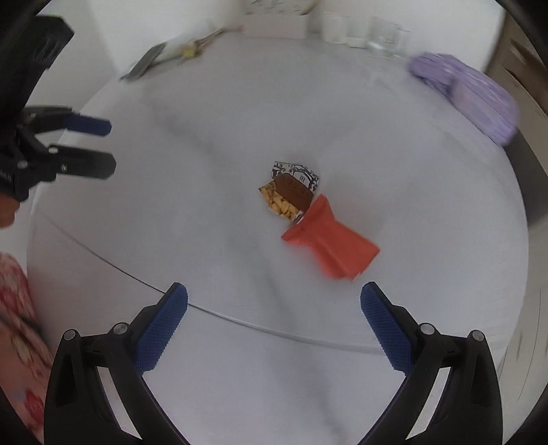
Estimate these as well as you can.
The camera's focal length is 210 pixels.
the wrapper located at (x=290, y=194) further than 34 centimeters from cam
No.
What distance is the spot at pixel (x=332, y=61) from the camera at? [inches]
14.7 inches.
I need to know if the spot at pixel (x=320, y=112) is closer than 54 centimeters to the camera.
Yes.
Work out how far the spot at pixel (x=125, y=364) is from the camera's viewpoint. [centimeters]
4.3 centimeters.
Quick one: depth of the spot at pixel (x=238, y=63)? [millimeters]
377 millimeters.
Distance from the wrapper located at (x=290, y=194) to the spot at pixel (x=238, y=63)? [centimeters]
40.0 centimeters.
